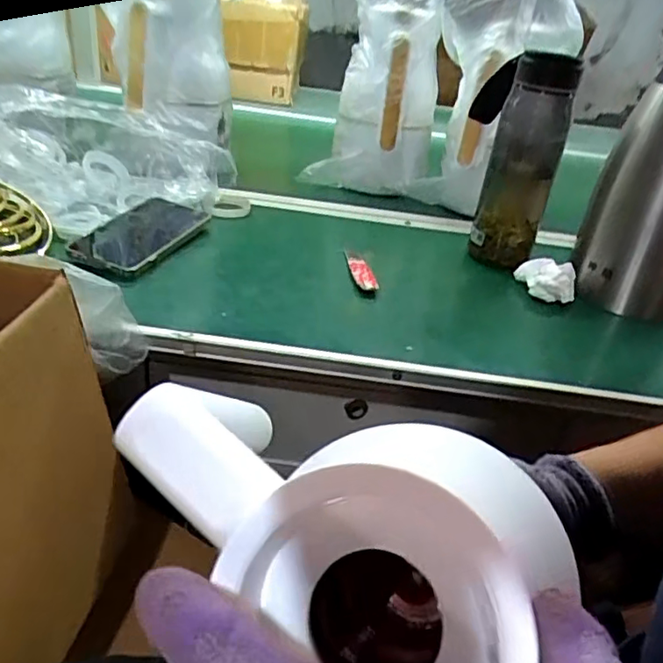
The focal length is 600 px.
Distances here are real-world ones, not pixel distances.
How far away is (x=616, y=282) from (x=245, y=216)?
455mm

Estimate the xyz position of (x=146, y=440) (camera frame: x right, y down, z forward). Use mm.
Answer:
(-60, 35, 195)

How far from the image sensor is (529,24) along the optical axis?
0.729m

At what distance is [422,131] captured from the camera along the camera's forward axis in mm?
918

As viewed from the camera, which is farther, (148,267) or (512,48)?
(512,48)

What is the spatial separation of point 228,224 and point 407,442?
544mm

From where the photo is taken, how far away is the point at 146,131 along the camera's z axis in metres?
0.768

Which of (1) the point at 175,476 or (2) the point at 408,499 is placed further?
(1) the point at 175,476

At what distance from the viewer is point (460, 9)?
74.2cm

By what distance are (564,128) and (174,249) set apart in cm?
44.4

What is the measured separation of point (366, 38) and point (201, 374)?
1.956 ft

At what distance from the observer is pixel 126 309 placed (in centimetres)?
49.0

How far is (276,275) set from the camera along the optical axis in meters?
0.623

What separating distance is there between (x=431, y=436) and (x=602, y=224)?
0.467 m

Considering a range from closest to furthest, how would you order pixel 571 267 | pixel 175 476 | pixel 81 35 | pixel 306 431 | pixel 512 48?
pixel 175 476
pixel 306 431
pixel 571 267
pixel 512 48
pixel 81 35

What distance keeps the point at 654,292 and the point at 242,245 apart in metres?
0.449

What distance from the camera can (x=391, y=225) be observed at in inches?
32.46

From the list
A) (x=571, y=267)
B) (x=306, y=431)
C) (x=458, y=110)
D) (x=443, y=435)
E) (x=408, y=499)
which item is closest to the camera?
(x=408, y=499)

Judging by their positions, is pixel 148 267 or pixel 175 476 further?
pixel 148 267

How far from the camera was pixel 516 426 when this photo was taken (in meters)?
0.586

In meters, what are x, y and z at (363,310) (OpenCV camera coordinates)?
(0.042, -0.027, 0.795)

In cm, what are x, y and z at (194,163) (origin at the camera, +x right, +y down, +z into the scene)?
(-18.0, -22.0, 79.0)

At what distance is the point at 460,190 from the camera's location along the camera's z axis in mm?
817
